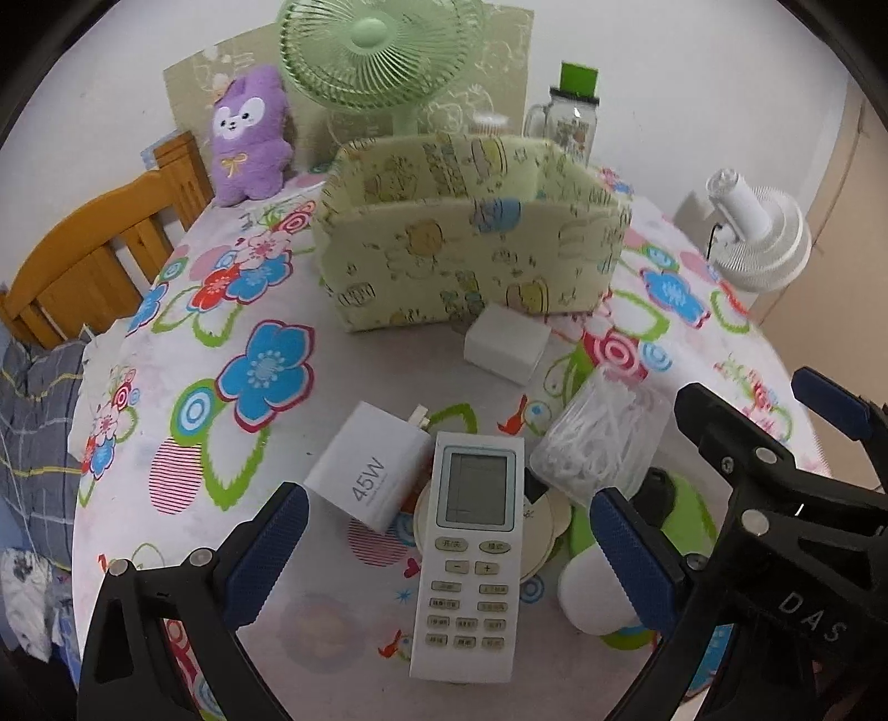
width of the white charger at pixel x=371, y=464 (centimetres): 4.7
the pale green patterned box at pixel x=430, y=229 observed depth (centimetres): 16.8
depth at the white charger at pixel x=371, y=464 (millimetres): 161
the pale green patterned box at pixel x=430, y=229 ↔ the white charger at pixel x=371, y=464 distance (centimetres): 12.6
